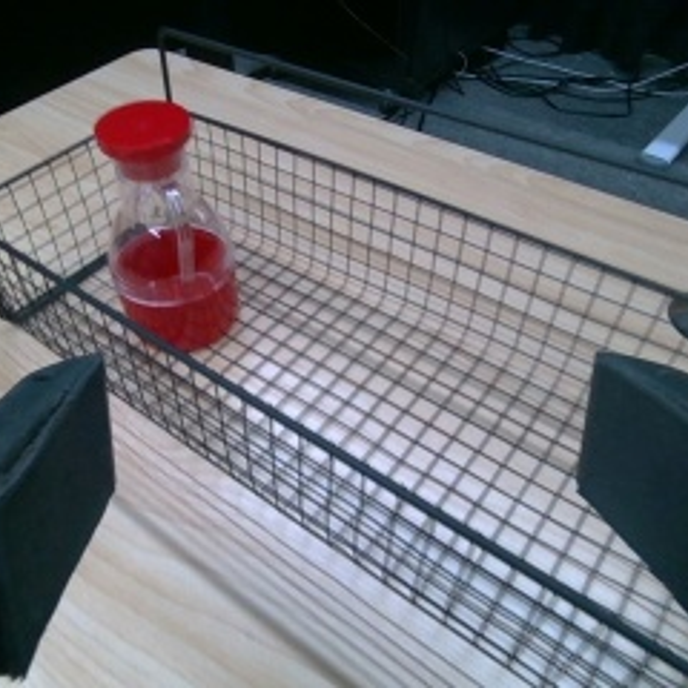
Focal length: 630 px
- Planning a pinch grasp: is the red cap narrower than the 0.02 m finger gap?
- No
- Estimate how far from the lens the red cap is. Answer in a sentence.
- That's 0.269 m.
